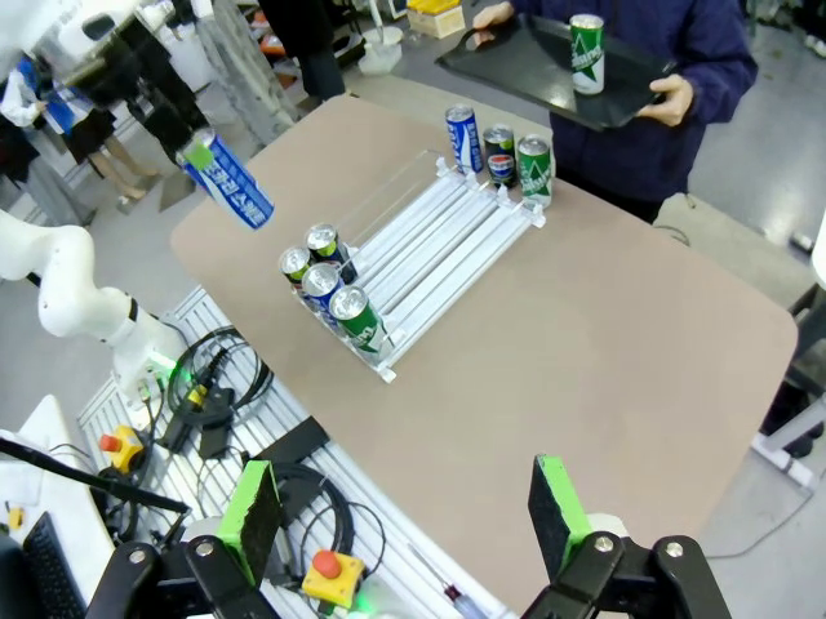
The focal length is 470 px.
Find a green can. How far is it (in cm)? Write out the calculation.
Position in the image: (351, 308)
Edge pixels: (346, 330), (374, 311)
Span in the image = sqrt((374 - 346)**2 + (330 - 311)**2) = 34 px
Real span ~ 4.4 cm
Depth = focal length * real span / span in the image = 470 * 4.4 / 34 = 60.8 cm
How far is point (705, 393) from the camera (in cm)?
55.9
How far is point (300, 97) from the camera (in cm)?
294.6
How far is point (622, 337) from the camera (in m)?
0.63
